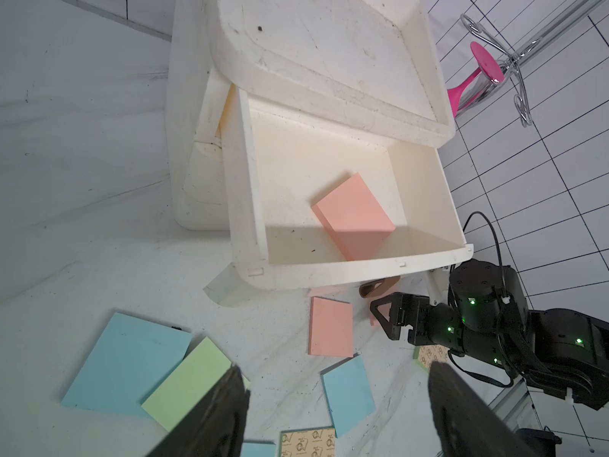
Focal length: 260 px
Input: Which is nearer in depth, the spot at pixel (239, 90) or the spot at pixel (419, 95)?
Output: Between the spot at pixel (239, 90) and the spot at pixel (419, 95), the one that comes first in depth is the spot at pixel (239, 90).
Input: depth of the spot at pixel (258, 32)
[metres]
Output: The spot at pixel (258, 32) sits 0.181 m from the camera.
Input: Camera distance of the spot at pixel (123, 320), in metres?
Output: The camera depth at the spot at pixel (123, 320) is 0.280 m.
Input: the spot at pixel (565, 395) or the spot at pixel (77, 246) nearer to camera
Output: Between the spot at pixel (565, 395) and the spot at pixel (77, 246), the one more in the foreground is the spot at pixel (565, 395).
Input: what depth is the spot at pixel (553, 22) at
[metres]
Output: From the viewpoint of this photo, the spot at pixel (553, 22) is 0.536 m away.
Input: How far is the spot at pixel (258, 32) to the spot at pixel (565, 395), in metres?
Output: Measured point to point, the spot at pixel (258, 32) and the spot at pixel (565, 395) are 0.397 m apart.
